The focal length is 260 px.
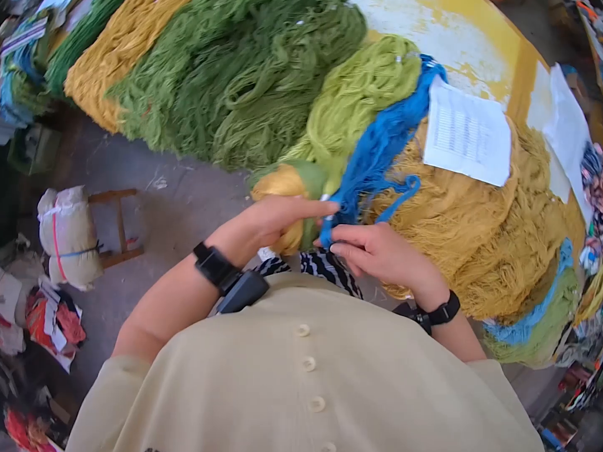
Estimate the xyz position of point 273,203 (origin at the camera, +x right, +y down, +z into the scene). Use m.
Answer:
(-0.034, -0.028, 0.317)

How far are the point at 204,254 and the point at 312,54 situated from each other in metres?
0.439

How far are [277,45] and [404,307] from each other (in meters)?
0.521

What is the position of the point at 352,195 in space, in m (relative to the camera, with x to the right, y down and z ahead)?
(0.106, -0.064, 0.529)

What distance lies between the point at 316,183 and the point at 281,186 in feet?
0.154

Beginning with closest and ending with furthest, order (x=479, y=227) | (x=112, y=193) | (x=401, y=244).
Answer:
(x=401, y=244) < (x=479, y=227) < (x=112, y=193)

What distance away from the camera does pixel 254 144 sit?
487 millimetres

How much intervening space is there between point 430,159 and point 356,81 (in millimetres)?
235

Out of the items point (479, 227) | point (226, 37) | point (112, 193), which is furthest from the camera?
point (112, 193)

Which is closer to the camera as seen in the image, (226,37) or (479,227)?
(226,37)

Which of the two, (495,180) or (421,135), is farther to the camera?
(421,135)

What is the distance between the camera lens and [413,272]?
28.6 cm

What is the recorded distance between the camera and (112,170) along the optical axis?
1073 millimetres

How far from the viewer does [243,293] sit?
29.5cm

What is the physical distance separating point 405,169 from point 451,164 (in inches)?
4.06

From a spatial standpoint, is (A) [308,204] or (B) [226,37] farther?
(B) [226,37]

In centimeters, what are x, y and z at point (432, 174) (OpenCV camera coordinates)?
(29.3, -11.8, 51.7)

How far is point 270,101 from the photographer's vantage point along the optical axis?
472 millimetres

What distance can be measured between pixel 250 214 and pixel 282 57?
34.7 centimetres

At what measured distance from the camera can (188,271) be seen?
28.4cm

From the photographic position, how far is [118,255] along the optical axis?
96.7 centimetres

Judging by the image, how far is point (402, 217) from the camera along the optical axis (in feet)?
1.693

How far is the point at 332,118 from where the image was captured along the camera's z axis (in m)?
0.508
